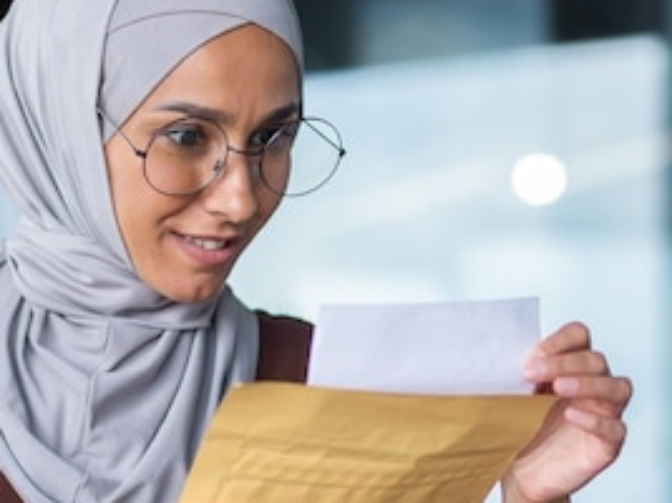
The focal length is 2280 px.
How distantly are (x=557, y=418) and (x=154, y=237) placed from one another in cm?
33

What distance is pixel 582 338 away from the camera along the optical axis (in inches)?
58.4

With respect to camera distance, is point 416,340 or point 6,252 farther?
point 6,252

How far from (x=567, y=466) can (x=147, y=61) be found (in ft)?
1.41

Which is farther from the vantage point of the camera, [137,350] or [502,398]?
[137,350]

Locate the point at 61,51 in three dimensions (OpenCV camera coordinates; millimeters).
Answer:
(-208, -152, 1733)

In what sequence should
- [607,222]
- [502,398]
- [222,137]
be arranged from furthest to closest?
[607,222] > [222,137] > [502,398]

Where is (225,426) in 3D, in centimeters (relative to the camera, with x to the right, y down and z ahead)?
(-6, 10, 124)

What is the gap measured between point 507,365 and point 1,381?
484mm

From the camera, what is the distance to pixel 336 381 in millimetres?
1317

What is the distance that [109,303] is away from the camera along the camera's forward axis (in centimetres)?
173

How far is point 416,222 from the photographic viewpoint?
4.56 m

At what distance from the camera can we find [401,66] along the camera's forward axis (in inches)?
181

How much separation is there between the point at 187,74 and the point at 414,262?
9.46ft

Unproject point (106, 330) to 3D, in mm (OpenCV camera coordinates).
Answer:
(-176, 61, 1752)

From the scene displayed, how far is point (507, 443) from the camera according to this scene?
1.37 m

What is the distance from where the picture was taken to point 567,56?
4552 millimetres

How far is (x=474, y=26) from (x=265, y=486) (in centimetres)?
338

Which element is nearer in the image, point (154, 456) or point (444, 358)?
point (444, 358)

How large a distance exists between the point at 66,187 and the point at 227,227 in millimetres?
155

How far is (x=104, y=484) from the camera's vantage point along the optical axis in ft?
5.55

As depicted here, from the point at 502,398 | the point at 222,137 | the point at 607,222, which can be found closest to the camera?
the point at 502,398

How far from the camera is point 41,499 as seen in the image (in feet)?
5.52
